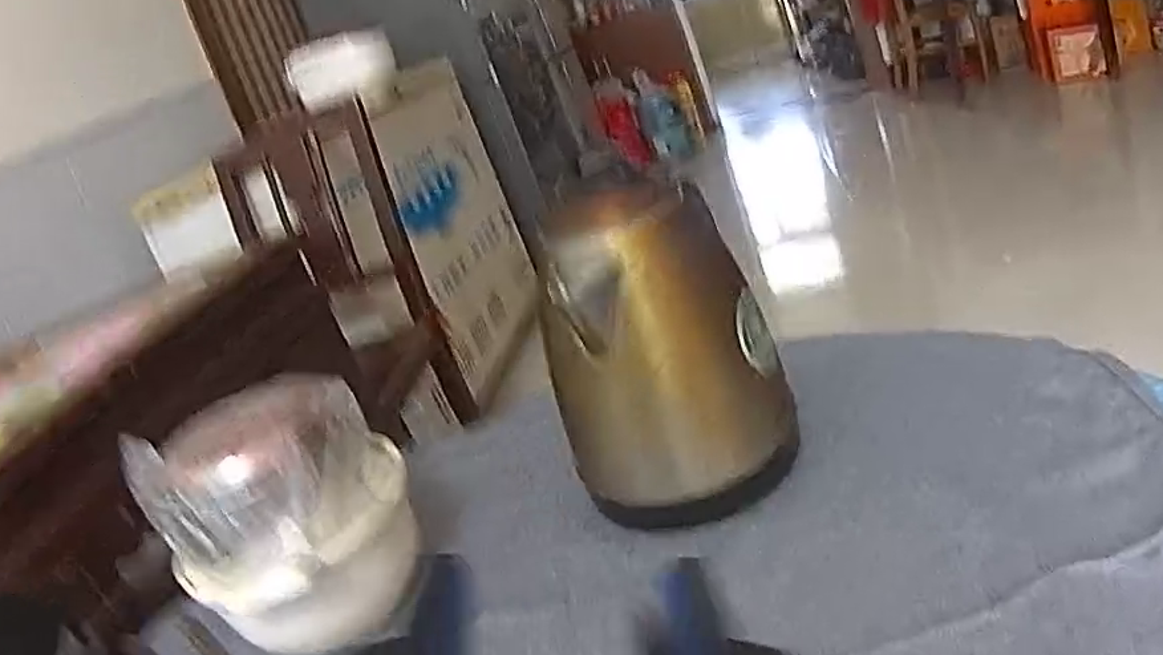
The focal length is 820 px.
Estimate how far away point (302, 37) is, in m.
2.698
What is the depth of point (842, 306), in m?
1.971
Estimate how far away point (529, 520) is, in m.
0.566
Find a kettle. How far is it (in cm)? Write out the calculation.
Position in the image: (672, 392)
Endpoints: (611, 186), (710, 518)
Span in the image = √((710 - 611)² + (518 - 186)²) = 346 px
True span ≈ 20.9 cm
Distance = focal length × true span / span in the image = 820 × 20.9 / 346 = 49.5 cm
